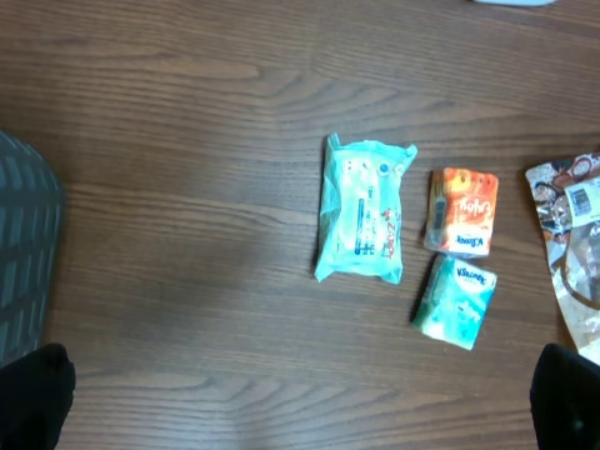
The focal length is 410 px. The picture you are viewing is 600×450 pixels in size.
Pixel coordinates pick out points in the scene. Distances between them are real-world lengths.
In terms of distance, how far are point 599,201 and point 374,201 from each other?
212mm

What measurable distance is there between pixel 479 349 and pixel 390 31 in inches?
12.50

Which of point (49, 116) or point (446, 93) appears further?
point (446, 93)

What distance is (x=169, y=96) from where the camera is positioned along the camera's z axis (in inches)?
13.73

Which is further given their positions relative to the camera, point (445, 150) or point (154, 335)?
point (445, 150)

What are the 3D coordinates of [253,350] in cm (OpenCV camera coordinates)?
(-4.4, 11.7, 37.5)

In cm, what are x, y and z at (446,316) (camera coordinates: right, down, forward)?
(13.1, 8.2, 37.0)

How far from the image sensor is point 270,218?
369mm

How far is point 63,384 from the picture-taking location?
86 millimetres

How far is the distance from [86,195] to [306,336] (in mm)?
235

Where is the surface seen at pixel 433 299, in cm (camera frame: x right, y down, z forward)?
(12.0, 6.8, 37.5)

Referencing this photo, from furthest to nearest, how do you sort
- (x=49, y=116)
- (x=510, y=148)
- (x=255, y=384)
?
1. (x=510, y=148)
2. (x=255, y=384)
3. (x=49, y=116)

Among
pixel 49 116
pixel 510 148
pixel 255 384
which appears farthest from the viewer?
pixel 510 148

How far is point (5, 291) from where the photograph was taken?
0.225 meters

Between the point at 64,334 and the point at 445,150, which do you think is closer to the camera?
the point at 64,334

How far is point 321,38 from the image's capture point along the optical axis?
1.204ft

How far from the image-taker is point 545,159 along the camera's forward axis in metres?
0.409

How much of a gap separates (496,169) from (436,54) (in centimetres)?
12.4

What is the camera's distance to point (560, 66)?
1.330ft

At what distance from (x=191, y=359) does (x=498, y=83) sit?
1.274 feet

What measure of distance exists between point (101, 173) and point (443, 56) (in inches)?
12.94

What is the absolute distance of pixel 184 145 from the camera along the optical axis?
0.353 meters

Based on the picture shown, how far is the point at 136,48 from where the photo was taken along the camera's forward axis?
0.342 m
